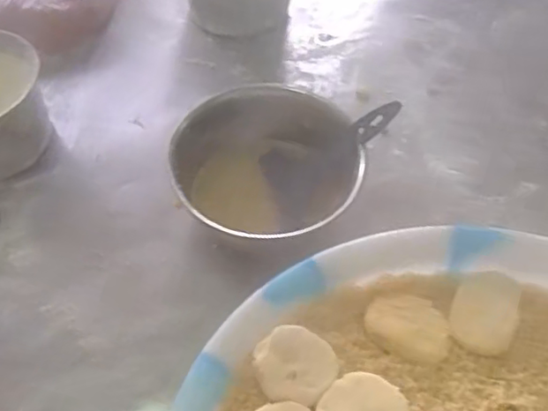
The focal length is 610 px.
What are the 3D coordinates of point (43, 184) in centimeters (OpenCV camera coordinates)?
(-24.9, -2.2, 64.5)

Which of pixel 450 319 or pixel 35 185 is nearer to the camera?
pixel 450 319

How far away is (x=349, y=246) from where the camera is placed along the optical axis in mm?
464

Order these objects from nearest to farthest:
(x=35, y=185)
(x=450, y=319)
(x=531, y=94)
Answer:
(x=450, y=319)
(x=35, y=185)
(x=531, y=94)

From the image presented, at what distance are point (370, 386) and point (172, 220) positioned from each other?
0.946 ft

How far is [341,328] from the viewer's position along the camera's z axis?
447mm

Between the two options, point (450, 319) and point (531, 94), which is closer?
point (450, 319)

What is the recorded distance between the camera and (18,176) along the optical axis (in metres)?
0.646

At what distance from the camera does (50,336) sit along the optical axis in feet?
1.812

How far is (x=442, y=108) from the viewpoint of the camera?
734 mm

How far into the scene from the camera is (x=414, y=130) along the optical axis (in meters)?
0.711

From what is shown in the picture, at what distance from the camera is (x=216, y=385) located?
1.326 ft

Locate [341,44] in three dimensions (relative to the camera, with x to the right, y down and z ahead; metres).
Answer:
(0.082, -0.199, 0.797)

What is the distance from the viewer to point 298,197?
629 mm

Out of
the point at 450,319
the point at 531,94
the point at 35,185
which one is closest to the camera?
the point at 450,319

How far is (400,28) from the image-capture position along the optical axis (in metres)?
0.814

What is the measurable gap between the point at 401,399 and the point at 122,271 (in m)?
0.304

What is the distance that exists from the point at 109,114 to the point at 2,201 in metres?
0.165

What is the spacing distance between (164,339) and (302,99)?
27.1 cm

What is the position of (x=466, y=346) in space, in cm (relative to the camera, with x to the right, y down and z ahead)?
(13.8, 10.3, 45.2)

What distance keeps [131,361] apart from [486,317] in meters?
0.306

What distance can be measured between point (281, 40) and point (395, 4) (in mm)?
165
